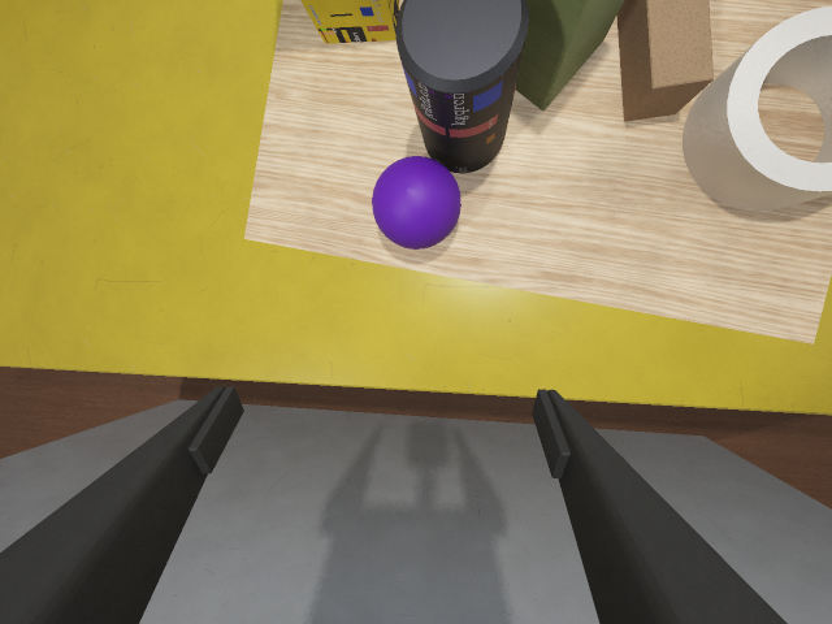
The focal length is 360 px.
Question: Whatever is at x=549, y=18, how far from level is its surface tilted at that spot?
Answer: 90°

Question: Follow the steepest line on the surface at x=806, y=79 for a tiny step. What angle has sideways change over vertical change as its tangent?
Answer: 0°

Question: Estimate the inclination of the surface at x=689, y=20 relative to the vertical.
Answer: 90°

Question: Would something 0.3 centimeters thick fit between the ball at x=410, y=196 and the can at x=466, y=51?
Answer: yep

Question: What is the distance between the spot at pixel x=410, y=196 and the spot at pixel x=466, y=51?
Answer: 8.5 centimeters

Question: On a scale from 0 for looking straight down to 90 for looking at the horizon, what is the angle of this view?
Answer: 9°

